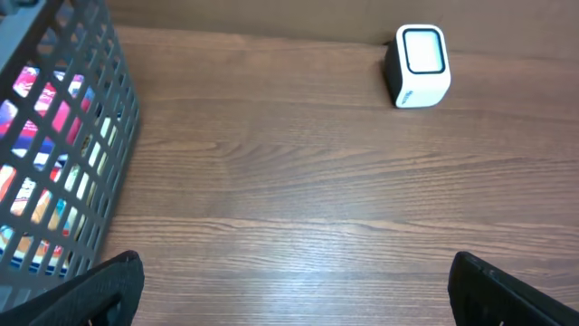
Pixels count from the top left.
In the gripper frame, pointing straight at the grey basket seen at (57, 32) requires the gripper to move up.
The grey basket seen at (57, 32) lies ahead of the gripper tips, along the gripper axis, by 18.1cm.
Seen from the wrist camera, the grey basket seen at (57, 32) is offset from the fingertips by 18.4cm left.
